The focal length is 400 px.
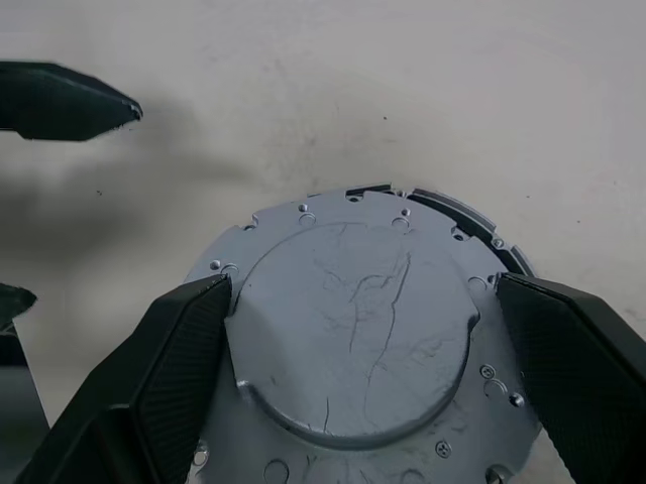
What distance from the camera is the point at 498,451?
78 millimetres

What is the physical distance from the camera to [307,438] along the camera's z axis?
0.262 ft

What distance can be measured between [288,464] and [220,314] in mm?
35

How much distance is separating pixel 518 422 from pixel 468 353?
0.02 meters

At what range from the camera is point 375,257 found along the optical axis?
10.2cm

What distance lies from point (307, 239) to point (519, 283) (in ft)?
0.17

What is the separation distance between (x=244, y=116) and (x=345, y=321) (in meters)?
0.13

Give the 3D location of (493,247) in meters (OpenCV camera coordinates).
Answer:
(0.048, 0.001, 0.111)

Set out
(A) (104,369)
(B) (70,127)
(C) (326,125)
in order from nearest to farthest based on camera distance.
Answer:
1. (A) (104,369)
2. (B) (70,127)
3. (C) (326,125)

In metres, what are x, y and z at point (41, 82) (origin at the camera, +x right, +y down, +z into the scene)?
(-0.094, -0.054, 0.132)

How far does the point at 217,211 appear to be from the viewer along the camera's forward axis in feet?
0.53

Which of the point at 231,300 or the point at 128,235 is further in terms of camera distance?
the point at 128,235

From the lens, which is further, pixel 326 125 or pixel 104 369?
pixel 326 125

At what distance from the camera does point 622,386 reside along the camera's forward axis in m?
0.06

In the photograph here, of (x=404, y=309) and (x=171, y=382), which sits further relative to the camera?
(x=404, y=309)

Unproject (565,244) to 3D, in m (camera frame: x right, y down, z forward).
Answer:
(0.086, 0.001, 0.139)

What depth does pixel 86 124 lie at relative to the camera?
0.14m

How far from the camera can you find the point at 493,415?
0.266 feet

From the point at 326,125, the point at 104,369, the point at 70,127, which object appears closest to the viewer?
the point at 104,369

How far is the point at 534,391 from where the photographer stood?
0.08 m

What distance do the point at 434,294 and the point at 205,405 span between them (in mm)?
57

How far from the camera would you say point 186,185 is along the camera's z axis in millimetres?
169

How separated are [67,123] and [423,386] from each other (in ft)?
0.48
